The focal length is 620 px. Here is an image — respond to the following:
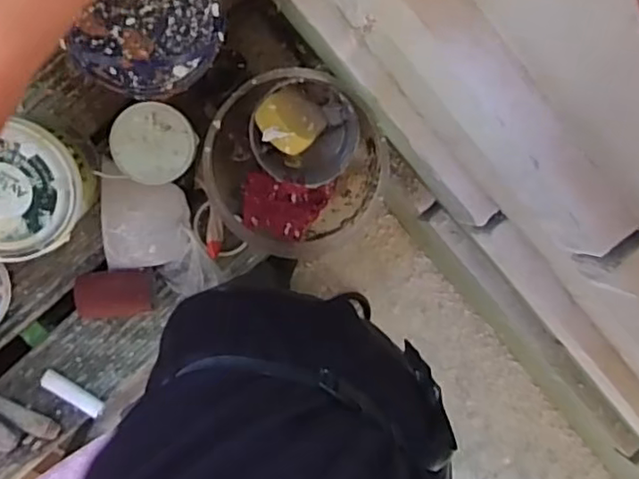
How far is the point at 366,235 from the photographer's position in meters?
1.516

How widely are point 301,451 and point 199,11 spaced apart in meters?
0.422

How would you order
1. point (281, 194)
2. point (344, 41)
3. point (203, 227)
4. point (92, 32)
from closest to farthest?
point (92, 32)
point (344, 41)
point (281, 194)
point (203, 227)

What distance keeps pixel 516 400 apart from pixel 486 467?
0.194 meters

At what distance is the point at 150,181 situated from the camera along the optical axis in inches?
31.71

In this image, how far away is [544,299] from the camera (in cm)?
77.8

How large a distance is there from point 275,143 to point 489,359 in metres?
1.044

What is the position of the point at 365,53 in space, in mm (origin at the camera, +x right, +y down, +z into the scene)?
(53, -215, 713)

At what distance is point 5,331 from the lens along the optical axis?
0.961 metres

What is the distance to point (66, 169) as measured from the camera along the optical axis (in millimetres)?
760

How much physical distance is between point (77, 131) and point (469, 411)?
1183mm

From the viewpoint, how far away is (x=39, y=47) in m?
0.233

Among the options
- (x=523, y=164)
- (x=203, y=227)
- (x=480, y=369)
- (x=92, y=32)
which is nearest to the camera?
(x=523, y=164)

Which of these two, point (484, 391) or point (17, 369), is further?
point (484, 391)

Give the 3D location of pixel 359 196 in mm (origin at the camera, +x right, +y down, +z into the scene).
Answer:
(62, -66, 953)

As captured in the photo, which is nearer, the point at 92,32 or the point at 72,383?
the point at 92,32

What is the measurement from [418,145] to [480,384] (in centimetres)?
101.9

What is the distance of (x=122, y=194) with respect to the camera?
0.908 metres

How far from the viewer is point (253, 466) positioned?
0.322 metres

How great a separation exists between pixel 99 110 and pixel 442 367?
1.062m

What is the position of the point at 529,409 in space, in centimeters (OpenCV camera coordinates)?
(55.2, 44.8, 161.2)

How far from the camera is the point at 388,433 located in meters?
0.500

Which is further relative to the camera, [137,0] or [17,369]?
[17,369]
